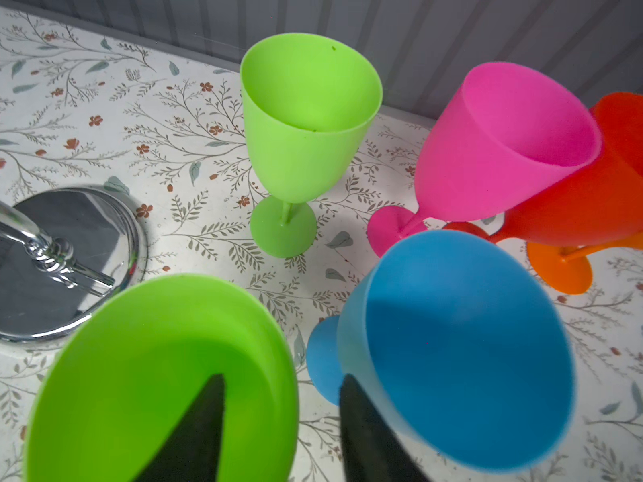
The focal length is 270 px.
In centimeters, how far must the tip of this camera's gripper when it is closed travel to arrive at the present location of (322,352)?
17.0

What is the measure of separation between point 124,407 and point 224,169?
25.7 centimetres

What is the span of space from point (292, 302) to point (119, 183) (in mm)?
229

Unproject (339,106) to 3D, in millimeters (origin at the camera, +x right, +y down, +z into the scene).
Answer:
(11, -92, 200)

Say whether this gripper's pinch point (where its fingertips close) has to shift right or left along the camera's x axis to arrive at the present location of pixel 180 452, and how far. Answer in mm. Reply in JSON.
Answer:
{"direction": "left", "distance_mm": 17}

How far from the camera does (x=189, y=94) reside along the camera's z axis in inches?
13.49

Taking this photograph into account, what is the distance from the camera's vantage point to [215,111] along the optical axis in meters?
0.341

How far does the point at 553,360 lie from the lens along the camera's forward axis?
0.124 m

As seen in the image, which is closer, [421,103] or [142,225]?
[142,225]

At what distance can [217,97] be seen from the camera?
13.84 inches

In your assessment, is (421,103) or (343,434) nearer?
(343,434)

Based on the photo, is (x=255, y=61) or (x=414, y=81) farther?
(x=414, y=81)

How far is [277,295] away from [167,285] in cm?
17.3

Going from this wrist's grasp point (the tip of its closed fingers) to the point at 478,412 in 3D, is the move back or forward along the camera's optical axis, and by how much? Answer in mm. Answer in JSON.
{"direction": "forward", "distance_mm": 40}

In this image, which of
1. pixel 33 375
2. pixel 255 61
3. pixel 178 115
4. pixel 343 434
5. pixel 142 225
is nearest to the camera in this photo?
pixel 343 434

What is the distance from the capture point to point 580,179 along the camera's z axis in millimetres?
199

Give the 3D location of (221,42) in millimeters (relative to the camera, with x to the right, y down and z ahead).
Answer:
(-156, -286, 392)

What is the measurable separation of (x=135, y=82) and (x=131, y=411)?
39.4 centimetres

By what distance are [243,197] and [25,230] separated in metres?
0.187

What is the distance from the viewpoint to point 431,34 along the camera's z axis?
356mm

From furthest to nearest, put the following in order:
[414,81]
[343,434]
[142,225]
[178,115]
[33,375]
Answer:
[414,81] > [178,115] > [142,225] > [33,375] > [343,434]

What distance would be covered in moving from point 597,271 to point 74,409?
0.498m

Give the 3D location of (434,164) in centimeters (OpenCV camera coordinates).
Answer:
(7.9, -5.3, 20.9)

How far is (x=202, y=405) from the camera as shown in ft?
0.238

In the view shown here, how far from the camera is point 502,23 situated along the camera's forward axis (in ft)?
1.116

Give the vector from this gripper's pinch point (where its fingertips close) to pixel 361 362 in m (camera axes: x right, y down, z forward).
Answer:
(0.030, -0.004, 0.017)

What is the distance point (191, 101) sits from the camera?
1.114ft
